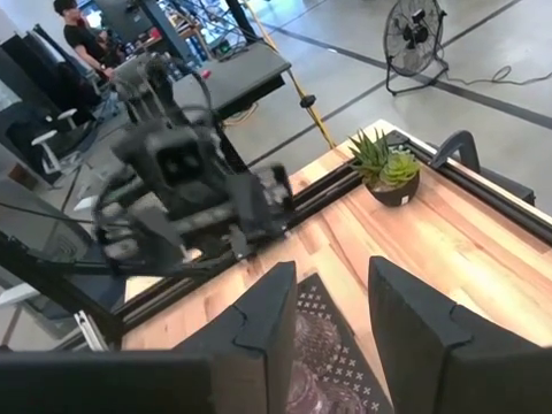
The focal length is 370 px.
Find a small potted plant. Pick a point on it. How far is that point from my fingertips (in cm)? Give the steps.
Where the fingertips would meet: at (335, 272), depth ≈ 10.9 cm
Small potted plant: at (388, 167), depth ≈ 67.3 cm
Ahead = object depth − fingertip depth = 67.3 − 10.9 = 56.4 cm
Right of the fingertips ≈ 15.0 cm
Down from the fingertips ≈ -9.4 cm
Total distance = √(ahead² + right² + down²) = √(56.4² + 15.0² + (-9.4)²) = 59.1 cm
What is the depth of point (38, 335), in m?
2.521
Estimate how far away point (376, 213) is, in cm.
71.5
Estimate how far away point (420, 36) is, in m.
2.665
